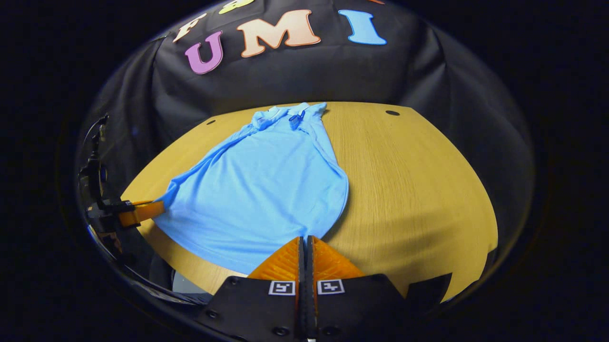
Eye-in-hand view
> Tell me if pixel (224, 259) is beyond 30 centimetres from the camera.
no
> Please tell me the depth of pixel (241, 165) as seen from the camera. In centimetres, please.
The depth is 30.9 centimetres.
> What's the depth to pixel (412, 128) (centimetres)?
It's about 36.5 centimetres away.
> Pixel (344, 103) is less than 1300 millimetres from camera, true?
yes
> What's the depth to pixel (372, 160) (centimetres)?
Roughly 27.4 centimetres from the viewpoint.
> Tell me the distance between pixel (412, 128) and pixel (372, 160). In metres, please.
~0.258 metres
